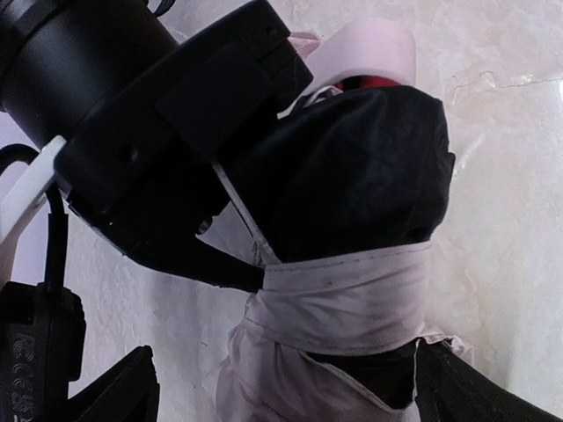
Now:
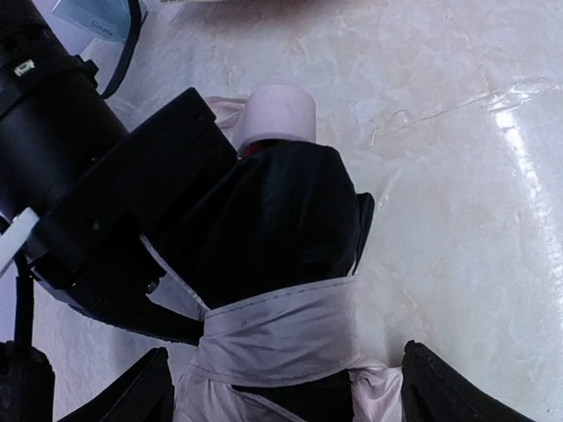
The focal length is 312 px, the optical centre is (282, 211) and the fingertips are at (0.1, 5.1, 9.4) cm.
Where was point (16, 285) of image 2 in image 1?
[48, 223]
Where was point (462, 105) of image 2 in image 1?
[553, 79]
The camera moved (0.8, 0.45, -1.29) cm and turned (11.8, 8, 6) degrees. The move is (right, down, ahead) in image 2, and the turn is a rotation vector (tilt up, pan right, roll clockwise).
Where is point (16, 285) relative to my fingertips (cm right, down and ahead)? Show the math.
Same point in image 1: (48, 223)
Lens distortion: too large to triangulate
Estimated depth ≈ 7.5 cm
Right of the camera ≈ -8.9 cm
Down from the camera ≈ 2.5 cm
Offset = (right, down, depth) − fingertips = (-8.9, 2.5, 7.5) − (0.1, 5.1, 9.4) = (-9.0, -2.6, -1.9) cm
Between the fingers? no
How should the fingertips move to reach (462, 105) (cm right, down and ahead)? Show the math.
Same point in image 1: (553, 79)
Lens distortion: too large to triangulate
Estimated depth ≈ 11.8 cm
Right of the camera ≈ 8.1 cm
Down from the camera ≈ -4.8 cm
Offset = (right, down, depth) − fingertips = (8.1, -4.8, 11.8) − (0.1, 5.1, 9.4) = (8.0, -9.9, 2.4) cm
Between the fingers? no
